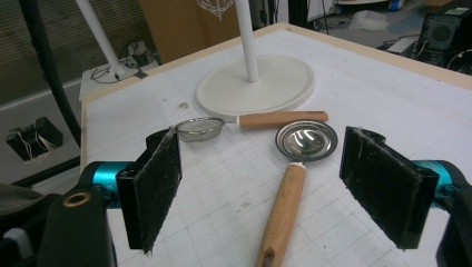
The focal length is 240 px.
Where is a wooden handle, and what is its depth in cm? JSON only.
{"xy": [273, 119], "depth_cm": 31.8}
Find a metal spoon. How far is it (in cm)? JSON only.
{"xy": [307, 138], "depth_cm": 29.0}
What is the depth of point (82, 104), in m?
0.525
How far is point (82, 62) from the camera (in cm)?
252.5
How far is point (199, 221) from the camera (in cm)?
24.5
